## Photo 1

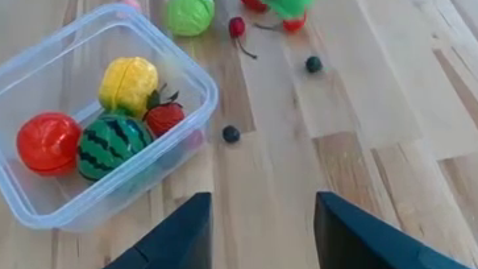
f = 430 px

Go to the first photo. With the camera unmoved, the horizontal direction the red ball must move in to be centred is right.
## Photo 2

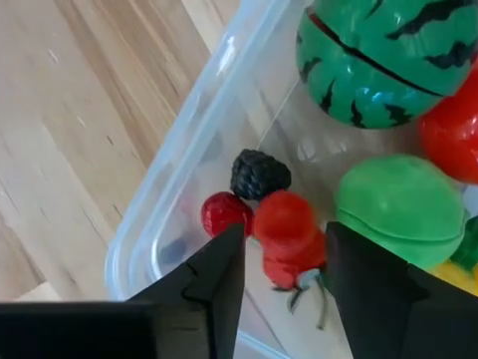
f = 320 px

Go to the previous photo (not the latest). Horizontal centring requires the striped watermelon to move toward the right.
